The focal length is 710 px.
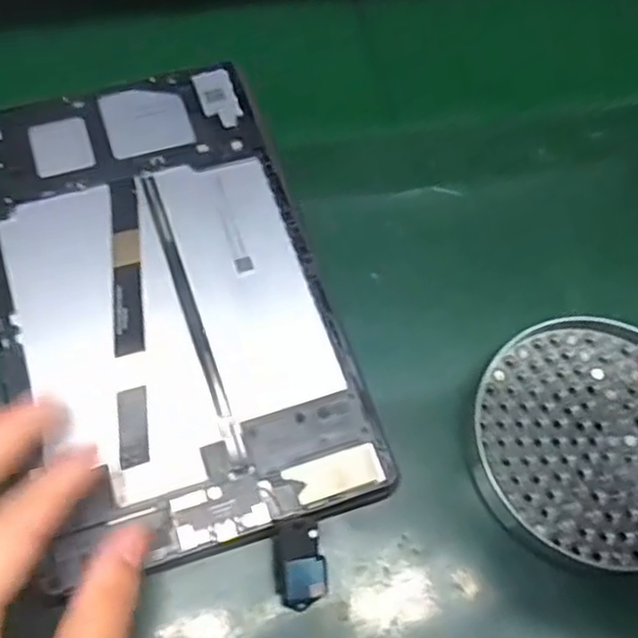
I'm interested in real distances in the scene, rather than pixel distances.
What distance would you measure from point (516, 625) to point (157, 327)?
0.21m

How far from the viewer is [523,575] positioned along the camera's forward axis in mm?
325

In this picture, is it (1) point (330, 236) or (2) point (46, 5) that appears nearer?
(1) point (330, 236)

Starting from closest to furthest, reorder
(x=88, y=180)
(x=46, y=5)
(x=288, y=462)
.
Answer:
1. (x=288, y=462)
2. (x=88, y=180)
3. (x=46, y=5)

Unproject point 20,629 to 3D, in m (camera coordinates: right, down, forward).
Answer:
(-0.113, 0.117, 0.261)

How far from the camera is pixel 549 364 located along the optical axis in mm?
348

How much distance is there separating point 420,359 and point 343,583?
0.372 feet

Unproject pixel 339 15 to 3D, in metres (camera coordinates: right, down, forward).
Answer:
(0.025, -0.371, 0.876)

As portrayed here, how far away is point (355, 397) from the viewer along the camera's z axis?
0.32m

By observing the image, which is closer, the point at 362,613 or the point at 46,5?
the point at 362,613

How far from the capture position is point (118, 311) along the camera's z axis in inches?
12.66

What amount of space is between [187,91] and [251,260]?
10.6cm

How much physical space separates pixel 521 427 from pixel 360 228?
13.1 centimetres

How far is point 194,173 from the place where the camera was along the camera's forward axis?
1.165ft

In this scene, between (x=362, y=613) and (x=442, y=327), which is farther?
(x=442, y=327)

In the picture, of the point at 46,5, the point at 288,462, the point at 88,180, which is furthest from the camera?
the point at 46,5

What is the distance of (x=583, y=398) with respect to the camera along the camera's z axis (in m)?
0.34

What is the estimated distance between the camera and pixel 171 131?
366 mm

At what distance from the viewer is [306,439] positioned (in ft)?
1.00

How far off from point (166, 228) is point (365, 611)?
19.6cm

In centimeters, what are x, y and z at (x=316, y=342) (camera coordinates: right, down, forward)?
(-0.1, 1.1, 32.8)

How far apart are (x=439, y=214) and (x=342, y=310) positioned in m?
0.08

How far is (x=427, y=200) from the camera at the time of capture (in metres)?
0.39
